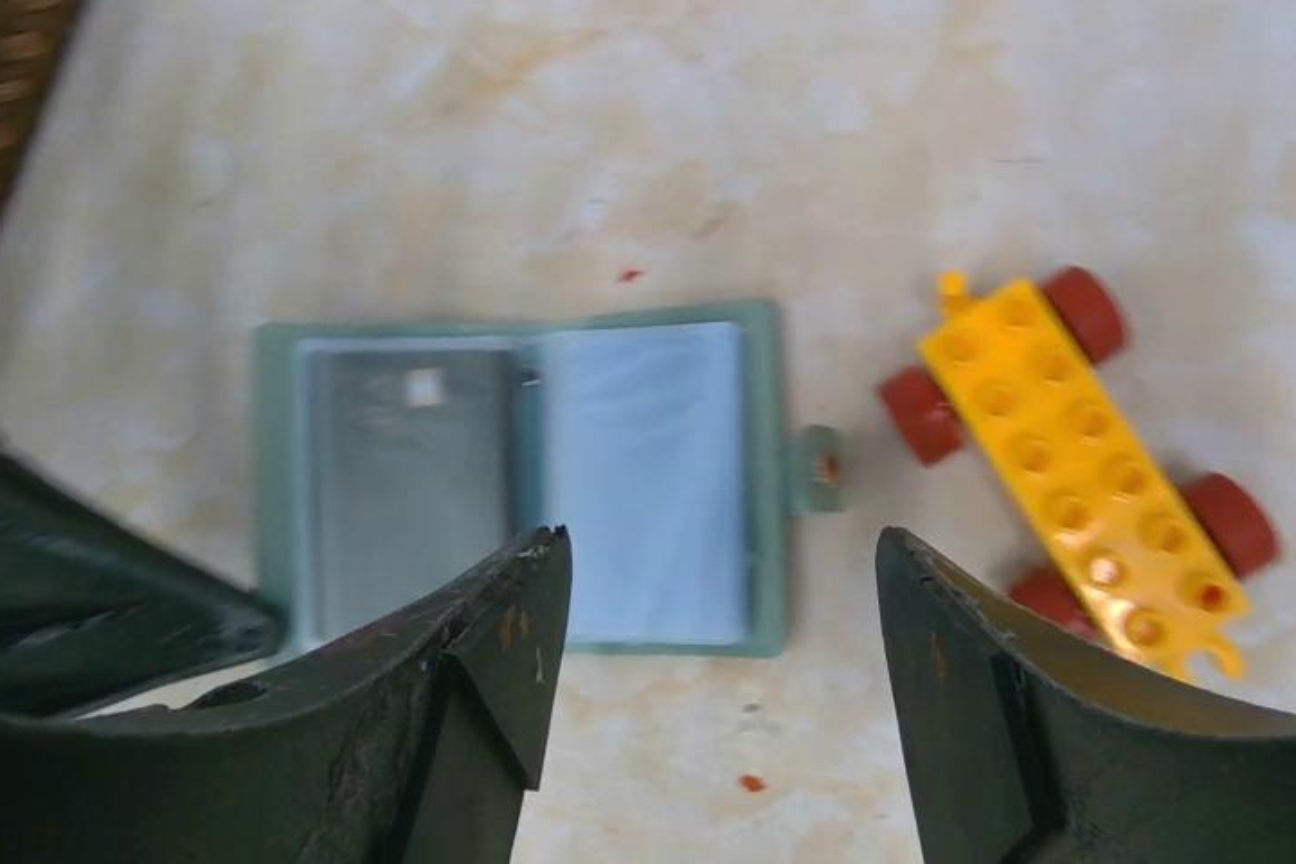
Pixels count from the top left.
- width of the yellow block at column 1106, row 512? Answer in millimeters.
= 32
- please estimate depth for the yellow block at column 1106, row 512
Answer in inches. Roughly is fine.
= 7
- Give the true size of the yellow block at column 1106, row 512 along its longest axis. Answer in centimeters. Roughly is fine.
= 11
